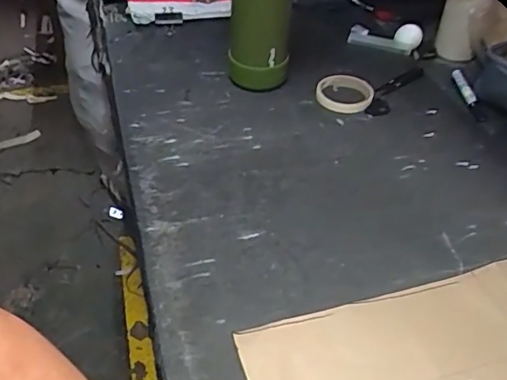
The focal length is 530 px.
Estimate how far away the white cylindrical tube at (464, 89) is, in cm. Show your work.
Edges: (453, 70), (474, 104)
Actual span ≈ 6.6 cm
Apparent span = √((474 - 453)² + (104 - 70)²) = 40 px
Distance from the camera = focal length · actual span / apparent span = 530 · 6.6 / 40 = 87.5 cm
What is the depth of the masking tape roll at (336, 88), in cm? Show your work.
Edges: (315, 94), (374, 94)
Actual span ≈ 9.0 cm
Apparent span = 374 - 315 = 59 px
Distance from the camera = focal length · actual span / apparent span = 530 · 9.0 / 59 = 80.8 cm
